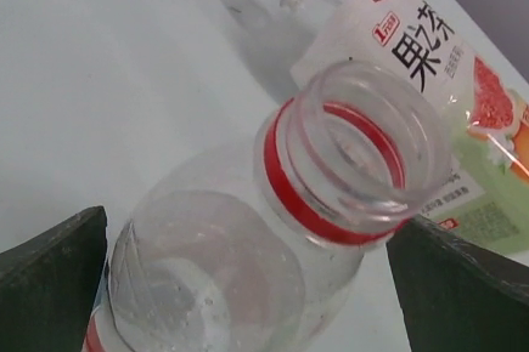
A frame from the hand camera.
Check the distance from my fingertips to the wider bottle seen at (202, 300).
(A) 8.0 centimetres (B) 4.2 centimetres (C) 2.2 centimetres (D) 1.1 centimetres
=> B
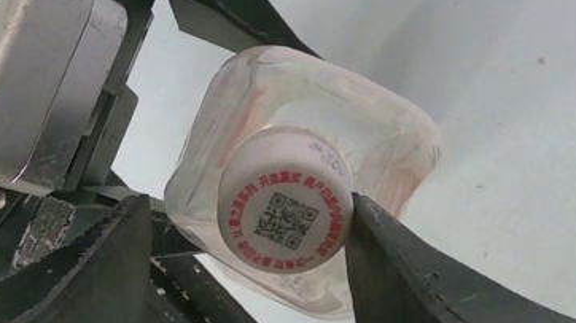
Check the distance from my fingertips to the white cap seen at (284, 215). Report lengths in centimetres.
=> 1.1 centimetres
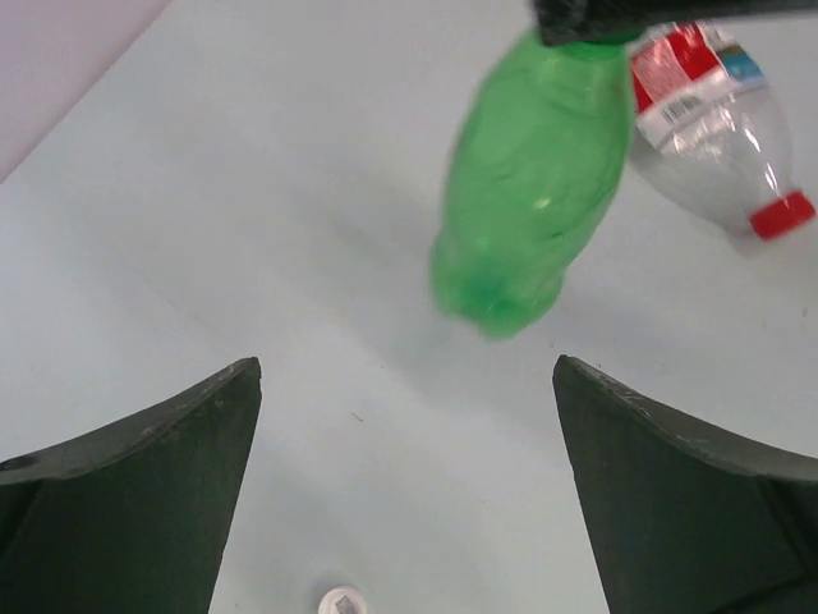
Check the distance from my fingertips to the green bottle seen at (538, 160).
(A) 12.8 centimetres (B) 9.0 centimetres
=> B
